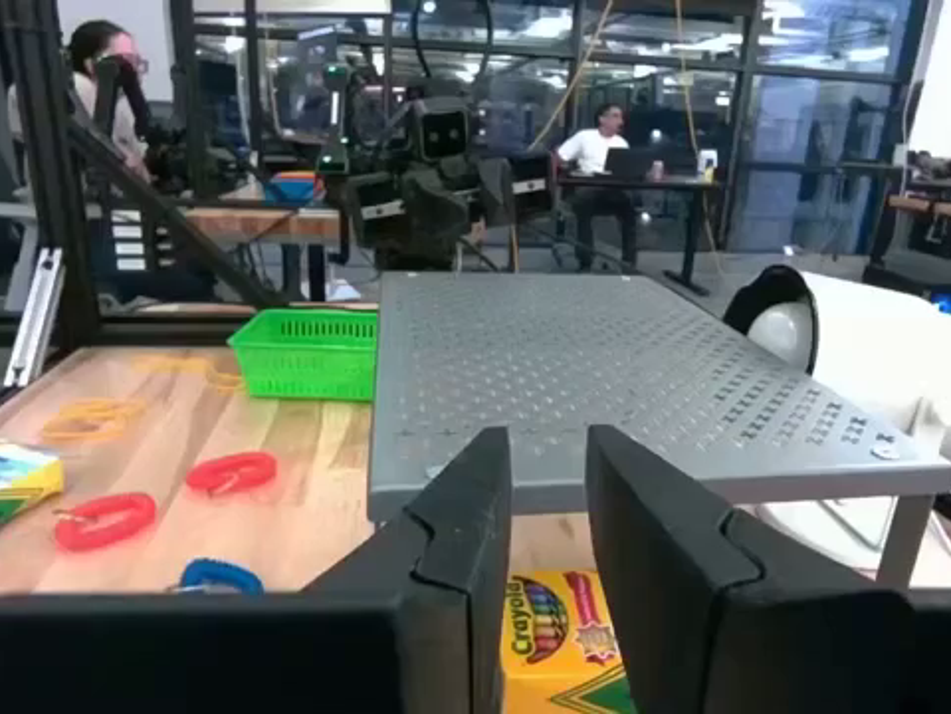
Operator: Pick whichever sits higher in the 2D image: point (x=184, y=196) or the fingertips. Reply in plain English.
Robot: Point (x=184, y=196) is higher in the 2D image.
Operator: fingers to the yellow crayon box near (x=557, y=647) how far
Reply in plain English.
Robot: The straight-line distance between the gripper tips and the yellow crayon box near (x=557, y=647) is 215 mm.
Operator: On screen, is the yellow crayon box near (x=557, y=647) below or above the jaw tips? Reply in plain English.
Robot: The yellow crayon box near (x=557, y=647) appears below the jaw tips in the frame.
